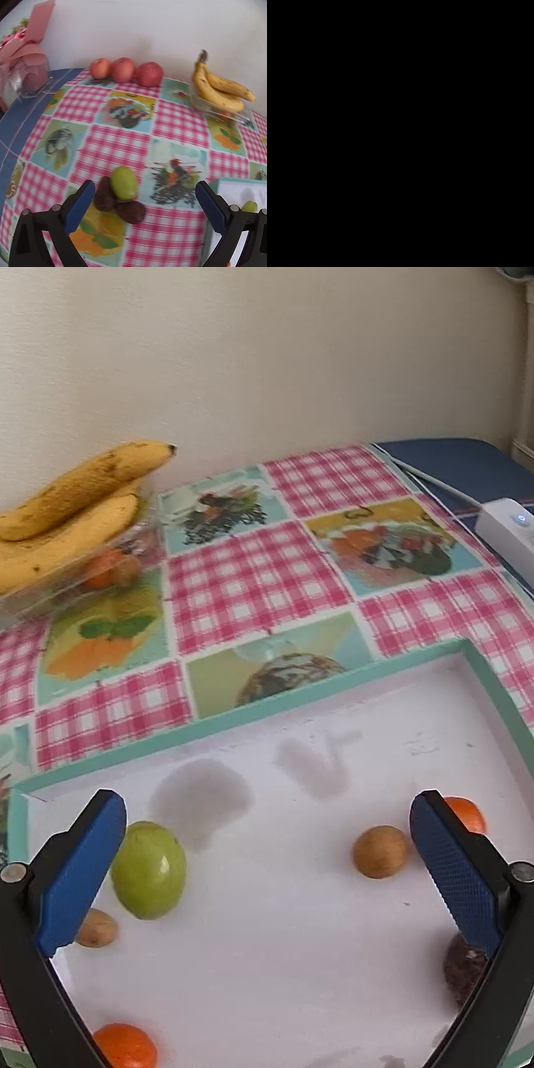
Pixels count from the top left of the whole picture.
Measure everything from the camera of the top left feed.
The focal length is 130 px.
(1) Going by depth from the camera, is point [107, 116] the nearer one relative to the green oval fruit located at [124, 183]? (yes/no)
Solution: No.
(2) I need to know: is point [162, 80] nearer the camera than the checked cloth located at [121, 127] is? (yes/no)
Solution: No.
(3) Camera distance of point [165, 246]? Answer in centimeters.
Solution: About 12.7 centimeters.
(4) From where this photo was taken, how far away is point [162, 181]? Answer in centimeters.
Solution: The camera is 18.9 centimeters from point [162, 181].
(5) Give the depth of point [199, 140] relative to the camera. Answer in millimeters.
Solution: It's 227 millimeters away.
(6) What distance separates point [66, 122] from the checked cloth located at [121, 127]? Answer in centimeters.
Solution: roughly 12.8 centimeters
